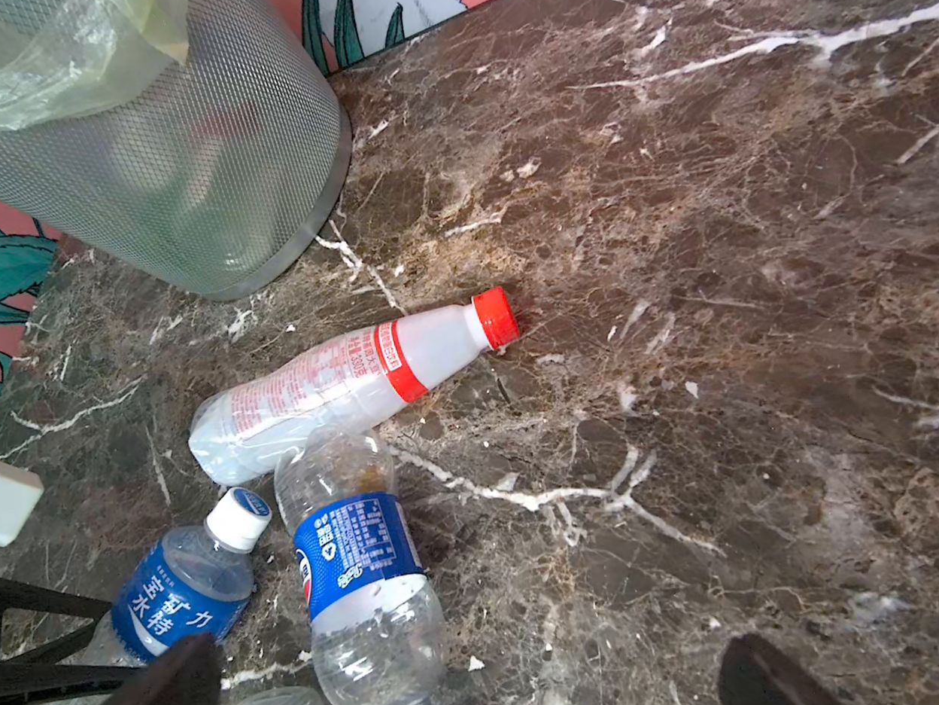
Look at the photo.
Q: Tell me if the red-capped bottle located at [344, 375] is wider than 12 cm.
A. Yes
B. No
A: B
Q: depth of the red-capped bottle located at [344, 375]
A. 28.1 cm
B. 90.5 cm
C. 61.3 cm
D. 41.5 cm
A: A
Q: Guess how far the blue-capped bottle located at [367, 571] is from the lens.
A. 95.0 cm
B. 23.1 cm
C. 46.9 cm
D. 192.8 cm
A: B
